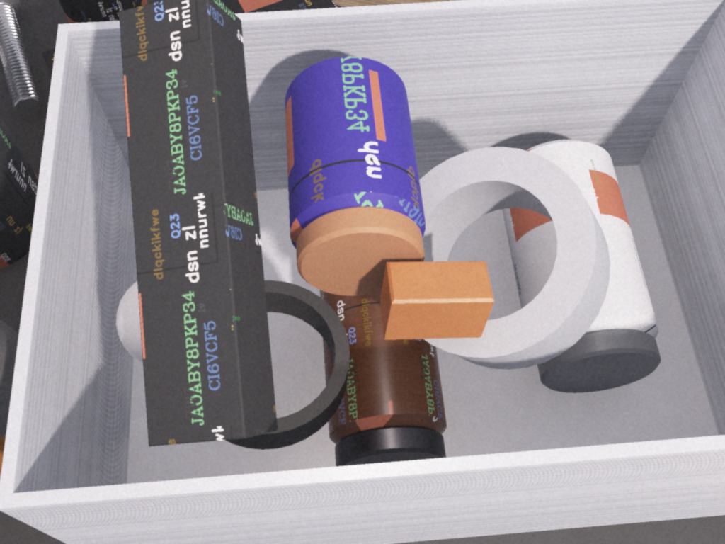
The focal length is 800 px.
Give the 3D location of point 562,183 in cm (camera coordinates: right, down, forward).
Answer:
(10.2, -4.5, 40.8)

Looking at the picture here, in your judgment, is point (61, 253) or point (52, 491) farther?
point (61, 253)

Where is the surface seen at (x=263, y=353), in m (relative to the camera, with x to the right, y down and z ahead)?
(-0.045, 0.037, 0.367)

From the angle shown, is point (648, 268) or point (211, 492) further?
point (648, 268)

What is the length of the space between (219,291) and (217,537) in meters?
0.145

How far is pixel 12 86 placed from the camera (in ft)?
1.987

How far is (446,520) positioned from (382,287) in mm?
128

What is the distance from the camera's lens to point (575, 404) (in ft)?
1.673

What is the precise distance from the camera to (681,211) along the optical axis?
531mm

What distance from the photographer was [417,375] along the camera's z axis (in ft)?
1.481

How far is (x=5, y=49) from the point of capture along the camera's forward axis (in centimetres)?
62.2

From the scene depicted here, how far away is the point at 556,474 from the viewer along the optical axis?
34.4cm

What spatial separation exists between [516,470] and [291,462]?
0.197 m

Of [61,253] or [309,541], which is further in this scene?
[309,541]

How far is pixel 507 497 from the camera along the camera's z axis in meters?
0.380

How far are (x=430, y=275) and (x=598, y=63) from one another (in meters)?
0.204

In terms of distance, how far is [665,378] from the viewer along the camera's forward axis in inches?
20.40
